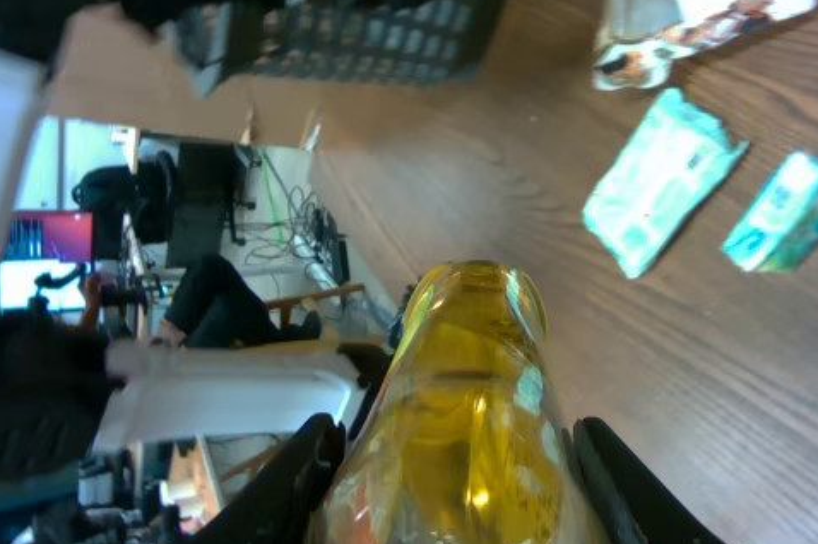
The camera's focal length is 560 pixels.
[request] Whats the length of the little green packet near (678, 158)
Roughly is fine.
[reply] about 12 cm
